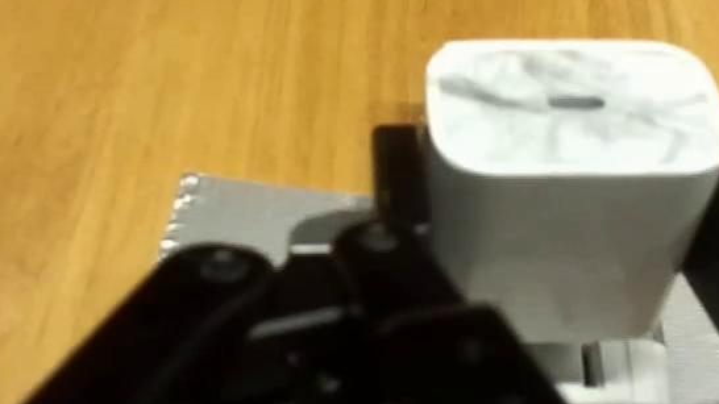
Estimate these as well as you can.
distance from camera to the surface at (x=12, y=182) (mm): 234
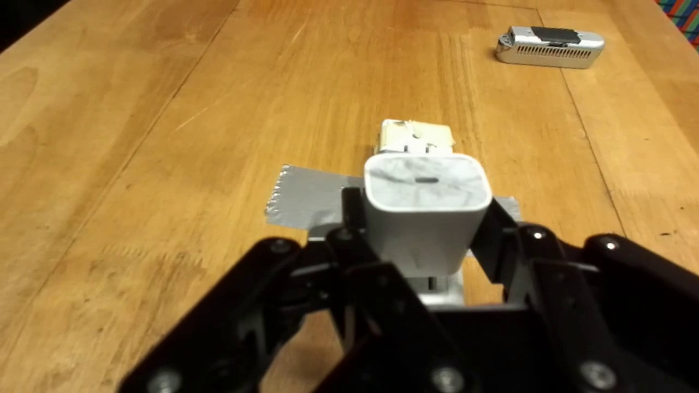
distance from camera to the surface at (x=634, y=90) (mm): 342
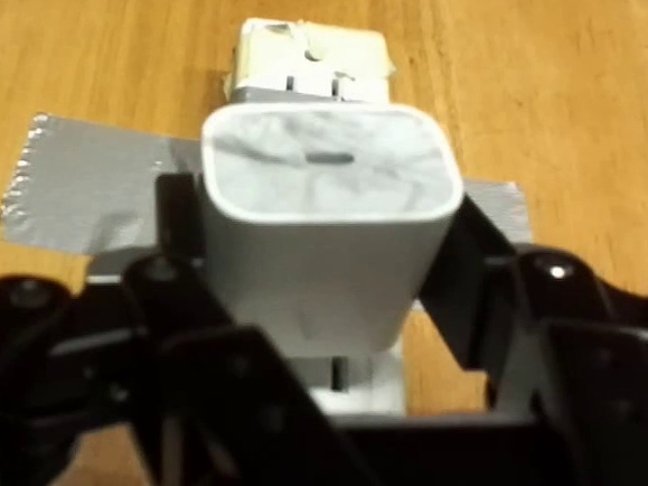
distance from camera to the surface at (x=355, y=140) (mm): 150
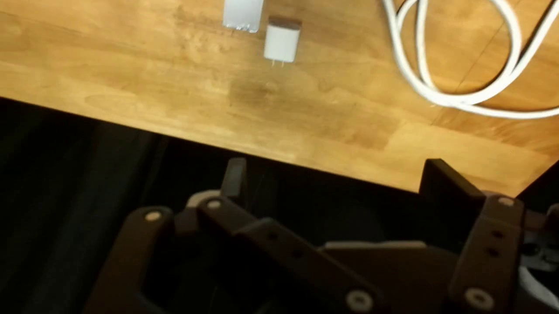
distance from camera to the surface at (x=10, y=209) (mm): 480
